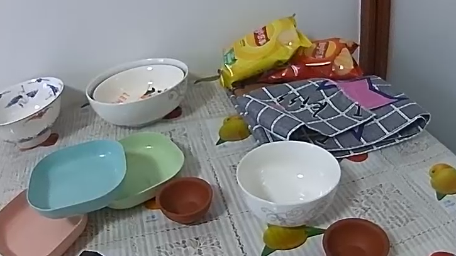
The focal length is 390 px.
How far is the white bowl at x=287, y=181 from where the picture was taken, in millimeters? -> about 505mm
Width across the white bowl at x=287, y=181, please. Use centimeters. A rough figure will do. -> about 12cm
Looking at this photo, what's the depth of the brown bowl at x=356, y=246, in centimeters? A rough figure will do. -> about 41cm
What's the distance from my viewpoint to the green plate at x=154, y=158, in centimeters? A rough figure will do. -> about 58cm
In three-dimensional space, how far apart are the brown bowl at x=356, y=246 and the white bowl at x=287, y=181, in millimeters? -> about 134mm
